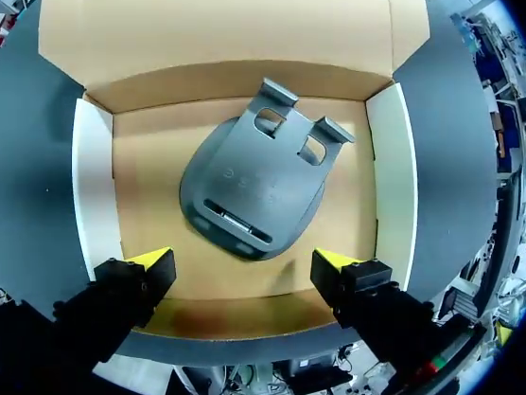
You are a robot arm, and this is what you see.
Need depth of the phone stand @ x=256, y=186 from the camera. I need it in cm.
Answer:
10.1 centimeters.
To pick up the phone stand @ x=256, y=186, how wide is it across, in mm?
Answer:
79 millimeters.
